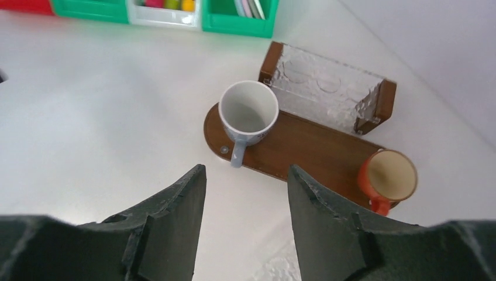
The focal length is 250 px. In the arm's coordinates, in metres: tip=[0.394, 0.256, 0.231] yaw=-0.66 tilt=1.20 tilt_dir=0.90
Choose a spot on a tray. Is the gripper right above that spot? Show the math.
Tray: pixel (310, 149)
Spot straight below the gripper: (241, 199)
Gap right in the image ≈ 0.099 m
Gap up in the image ≈ 0.070 m
Image right, in the arm's axes = (cos(yaw), sin(yaw)) = (cos(-0.66), sin(-0.66)) = (0.790, -0.613)
Image up, in the arm's axes = (-sin(yaw), cos(yaw)) = (0.613, 0.790)
Move = gap right × image right + gap up × image up = 0.099 × (0.790, -0.613) + 0.070 × (0.613, 0.790) = (0.121, -0.005) m
New position = tip + move = (0.394, 0.256) + (0.121, -0.005) = (0.515, 0.251) m
Distance to move = √(0.121² + (-0.005)²) = 0.121 m
Lined up (within 0.02 m)? 0.121 ≥ 0.02, so no
